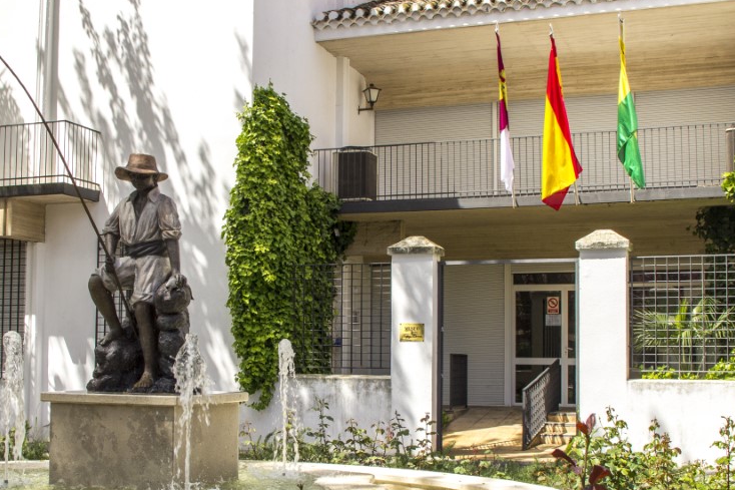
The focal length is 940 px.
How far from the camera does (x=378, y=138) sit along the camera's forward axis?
1927 cm

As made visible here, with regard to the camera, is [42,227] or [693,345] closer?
[693,345]

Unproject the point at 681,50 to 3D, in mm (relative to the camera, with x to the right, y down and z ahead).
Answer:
(5457, -3368, 16867)

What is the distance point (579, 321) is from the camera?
11.9 m

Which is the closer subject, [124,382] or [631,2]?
[124,382]

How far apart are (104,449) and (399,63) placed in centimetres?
1278

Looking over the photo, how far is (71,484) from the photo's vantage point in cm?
623

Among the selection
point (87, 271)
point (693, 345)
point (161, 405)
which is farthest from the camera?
point (87, 271)

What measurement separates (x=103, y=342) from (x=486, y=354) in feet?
43.3

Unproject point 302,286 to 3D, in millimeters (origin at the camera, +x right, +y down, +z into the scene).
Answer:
(-986, 627, 14311)

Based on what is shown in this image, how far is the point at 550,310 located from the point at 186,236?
323 inches

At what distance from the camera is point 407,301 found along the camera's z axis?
41.5ft

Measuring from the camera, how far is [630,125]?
46.5ft

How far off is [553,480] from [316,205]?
839 centimetres

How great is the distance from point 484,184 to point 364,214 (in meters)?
2.84

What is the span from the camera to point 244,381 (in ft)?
44.8

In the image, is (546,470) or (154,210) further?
(546,470)

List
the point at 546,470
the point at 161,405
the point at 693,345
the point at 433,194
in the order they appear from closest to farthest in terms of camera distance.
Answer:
the point at 161,405 → the point at 546,470 → the point at 693,345 → the point at 433,194

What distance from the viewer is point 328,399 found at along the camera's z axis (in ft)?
43.3

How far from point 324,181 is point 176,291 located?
10100 millimetres

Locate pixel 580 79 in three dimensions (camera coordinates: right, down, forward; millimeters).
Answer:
(3986, -3089, 18074)

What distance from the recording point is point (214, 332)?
46.4ft

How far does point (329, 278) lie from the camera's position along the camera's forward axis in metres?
14.7
